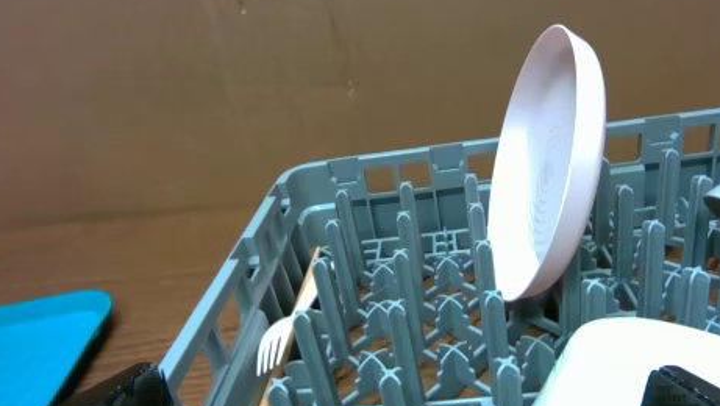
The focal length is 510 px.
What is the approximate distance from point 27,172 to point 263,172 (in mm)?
339

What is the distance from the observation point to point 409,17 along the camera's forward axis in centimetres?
54.5

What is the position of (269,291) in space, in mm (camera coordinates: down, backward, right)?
(65, -378, -65)

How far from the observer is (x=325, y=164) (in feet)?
1.53

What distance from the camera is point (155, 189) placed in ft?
2.31

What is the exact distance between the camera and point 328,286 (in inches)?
13.07

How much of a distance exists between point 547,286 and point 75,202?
679 mm

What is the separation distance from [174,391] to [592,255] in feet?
1.05

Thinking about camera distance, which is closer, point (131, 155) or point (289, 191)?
point (289, 191)

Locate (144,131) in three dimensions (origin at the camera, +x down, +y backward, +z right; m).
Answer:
(-0.090, -0.669, -0.272)

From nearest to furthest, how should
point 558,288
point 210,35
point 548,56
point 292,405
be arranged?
1. point 292,405
2. point 558,288
3. point 548,56
4. point 210,35

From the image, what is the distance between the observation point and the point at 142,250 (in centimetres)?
62.7

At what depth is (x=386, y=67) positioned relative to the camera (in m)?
0.57

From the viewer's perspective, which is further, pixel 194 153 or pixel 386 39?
pixel 194 153

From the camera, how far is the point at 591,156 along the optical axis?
248mm

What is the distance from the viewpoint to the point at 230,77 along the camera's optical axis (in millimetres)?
614

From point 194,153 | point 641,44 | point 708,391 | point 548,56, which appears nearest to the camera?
point 708,391

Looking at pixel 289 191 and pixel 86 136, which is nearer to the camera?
pixel 289 191

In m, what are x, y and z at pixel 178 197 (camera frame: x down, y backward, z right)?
(-0.007, -0.703, -0.241)

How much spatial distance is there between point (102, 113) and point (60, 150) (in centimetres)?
9.3

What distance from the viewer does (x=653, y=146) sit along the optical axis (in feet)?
1.40

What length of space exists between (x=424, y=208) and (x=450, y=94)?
6.50 inches

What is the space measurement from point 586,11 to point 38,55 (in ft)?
2.11
